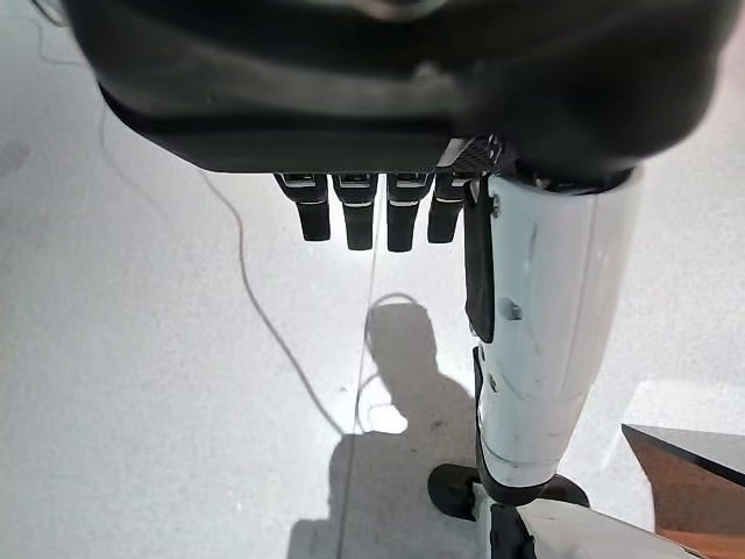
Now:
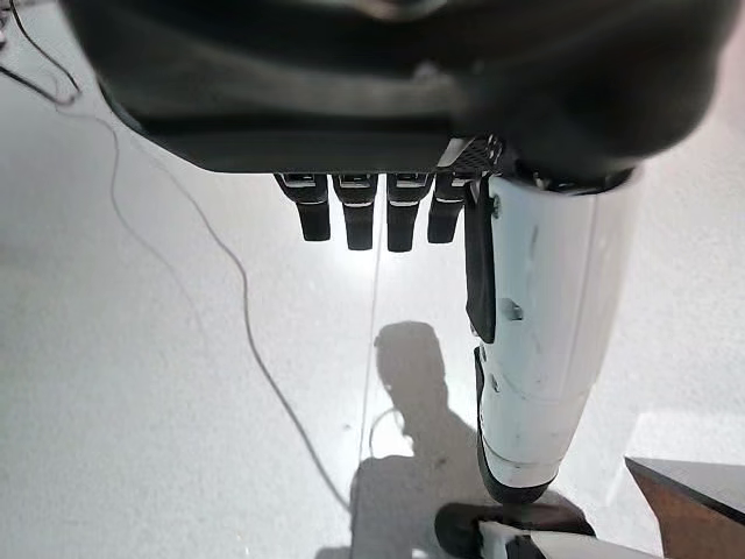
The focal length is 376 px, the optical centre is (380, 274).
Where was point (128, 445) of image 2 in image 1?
[119, 403]
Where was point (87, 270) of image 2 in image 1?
[76, 227]
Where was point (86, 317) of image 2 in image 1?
[75, 274]
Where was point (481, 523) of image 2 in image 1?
[474, 484]
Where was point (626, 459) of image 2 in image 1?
[623, 426]
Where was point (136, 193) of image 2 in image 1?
[127, 149]
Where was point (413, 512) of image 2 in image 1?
[407, 474]
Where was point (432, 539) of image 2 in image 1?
[425, 497]
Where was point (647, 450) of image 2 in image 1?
[645, 417]
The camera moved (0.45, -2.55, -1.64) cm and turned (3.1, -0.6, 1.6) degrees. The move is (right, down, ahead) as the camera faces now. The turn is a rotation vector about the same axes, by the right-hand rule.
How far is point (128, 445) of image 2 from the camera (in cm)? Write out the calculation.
Same point in image 1: (119, 403)
Lens distortion: small
Corrected for the turn = (119, 403) rotated by (-3.1, 0.6, -1.6) degrees = (123, 433)
Shift in y = 433 - 445 = -12 px
Pixels from centre = 433 - 274 = 159 px
Depth = (focal length × move down - pixels from centre × move ahead) / shift = (376 × (-2.55) - 159 × (-1.64)) / (-12) = (-958.8 - (-260.76)) / (-12) = -698.04 / (-12) = 58.2 cm
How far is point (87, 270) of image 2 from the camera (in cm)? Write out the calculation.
Same point in image 1: (76, 227)
Lens distortion: small
Corrected for the turn = (76, 227) rotated by (-3.1, 0.6, -1.6) degrees = (83, 256)
Shift in y = 256 - 270 = -14 px
Pixels from centre = 256 - 274 = -18 px
Depth = (focal length × move down - pixels from centre × move ahead) / shift = (376 × (-2.55) - (-18) × (-1.64)) / (-14) = (-958.8 - 29.52) / (-14) = -988.32 / (-14) = 70.6 cm
